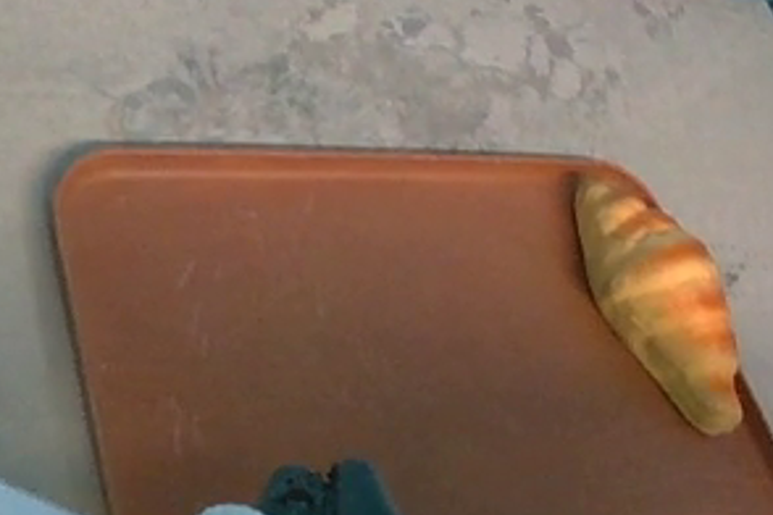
I need the tray located at x=364, y=371 at the croissant. Do I move it left or right in the picture?
=> Right.
The croissant narrower than 120 mm? Write 1 for yes and 0 for no.
=> 1
